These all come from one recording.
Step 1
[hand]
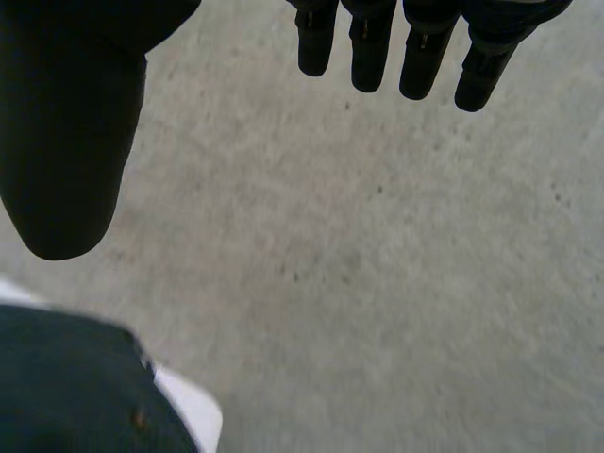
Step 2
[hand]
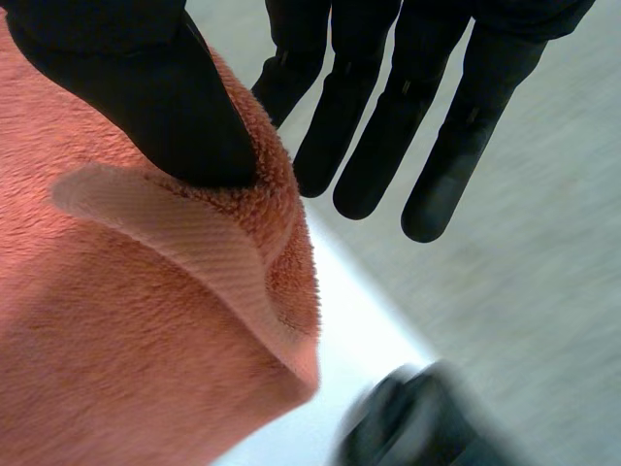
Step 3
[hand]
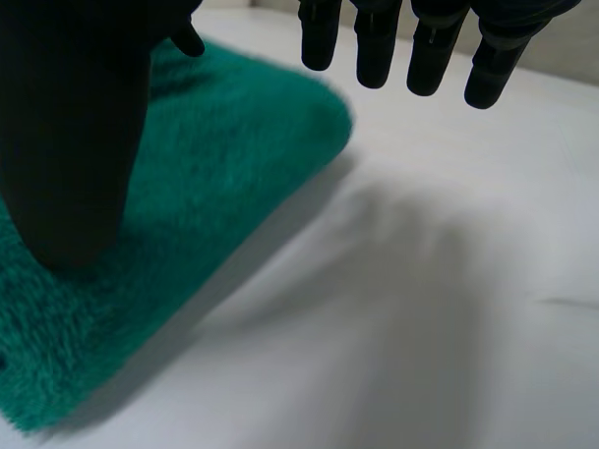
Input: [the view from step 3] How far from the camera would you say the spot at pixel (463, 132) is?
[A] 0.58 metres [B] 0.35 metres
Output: [B] 0.35 metres
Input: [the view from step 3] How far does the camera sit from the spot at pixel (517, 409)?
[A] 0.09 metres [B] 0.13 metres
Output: [B] 0.13 metres
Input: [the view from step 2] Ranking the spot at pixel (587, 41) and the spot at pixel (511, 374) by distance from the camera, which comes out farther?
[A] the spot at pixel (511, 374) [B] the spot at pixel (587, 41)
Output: [A] the spot at pixel (511, 374)
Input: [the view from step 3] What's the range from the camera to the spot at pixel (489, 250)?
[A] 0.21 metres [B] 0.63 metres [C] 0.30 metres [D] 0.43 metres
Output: [A] 0.21 metres
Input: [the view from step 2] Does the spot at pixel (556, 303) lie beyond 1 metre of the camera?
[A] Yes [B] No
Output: [B] No
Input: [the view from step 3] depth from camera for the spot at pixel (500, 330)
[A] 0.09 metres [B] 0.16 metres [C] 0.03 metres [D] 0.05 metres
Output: [B] 0.16 metres
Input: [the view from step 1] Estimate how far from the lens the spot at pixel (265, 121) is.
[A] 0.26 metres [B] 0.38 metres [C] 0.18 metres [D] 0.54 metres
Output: [D] 0.54 metres
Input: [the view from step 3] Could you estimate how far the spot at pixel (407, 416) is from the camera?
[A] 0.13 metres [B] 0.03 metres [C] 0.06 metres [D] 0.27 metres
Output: [A] 0.13 metres
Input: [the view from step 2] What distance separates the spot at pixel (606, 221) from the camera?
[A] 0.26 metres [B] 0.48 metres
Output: [B] 0.48 metres
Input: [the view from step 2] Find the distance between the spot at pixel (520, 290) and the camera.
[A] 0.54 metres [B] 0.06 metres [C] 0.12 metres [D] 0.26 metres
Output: [A] 0.54 metres
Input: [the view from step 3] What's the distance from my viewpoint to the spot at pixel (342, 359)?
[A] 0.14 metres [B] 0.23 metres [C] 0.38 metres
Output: [A] 0.14 metres
